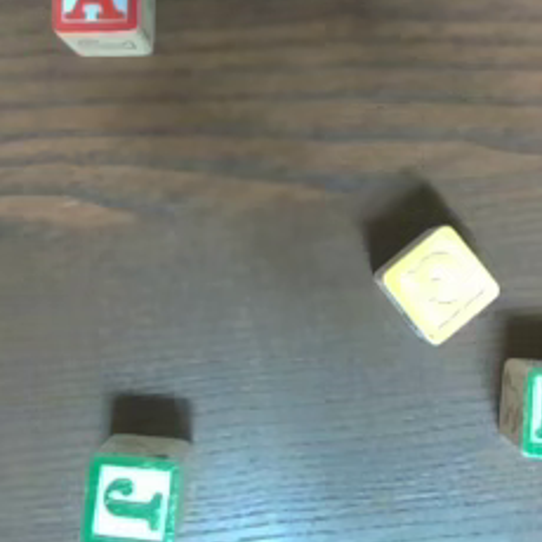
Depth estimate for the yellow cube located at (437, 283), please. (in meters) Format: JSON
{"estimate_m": 0.260}

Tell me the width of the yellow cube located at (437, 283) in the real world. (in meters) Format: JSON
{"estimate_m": 0.032}

